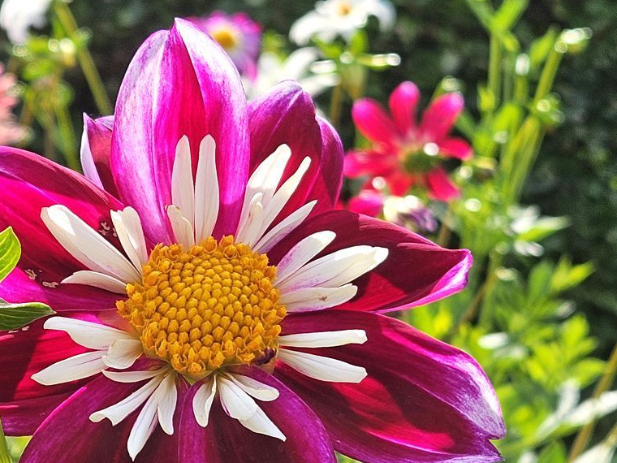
The magenta petal near (401, 397) and the yellow disc floret near (204, 305) sit about 0.04 metres from each other.
The magenta petal near (401, 397) is at a depth of 0.24 metres.
Measured from the camera, the dahlia flower near (206, 332) is 0.24 metres away.
